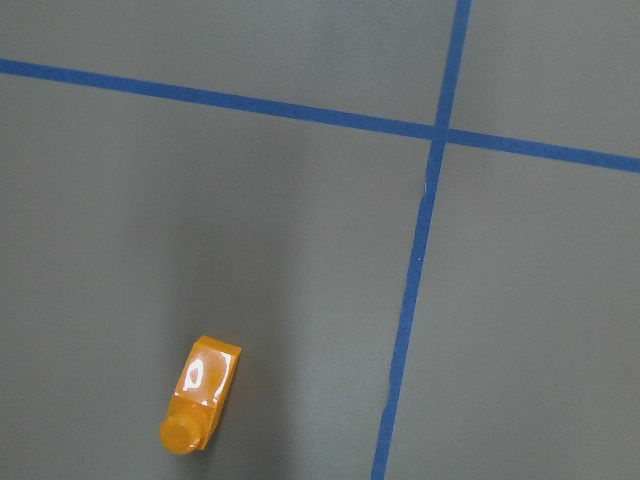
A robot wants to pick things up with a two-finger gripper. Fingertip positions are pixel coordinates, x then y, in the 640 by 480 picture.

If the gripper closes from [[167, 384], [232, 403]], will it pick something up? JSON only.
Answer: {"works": true}

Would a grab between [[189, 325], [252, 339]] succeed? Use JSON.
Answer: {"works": false, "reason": "slips"}

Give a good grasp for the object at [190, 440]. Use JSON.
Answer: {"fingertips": [[162, 380], [237, 404]]}

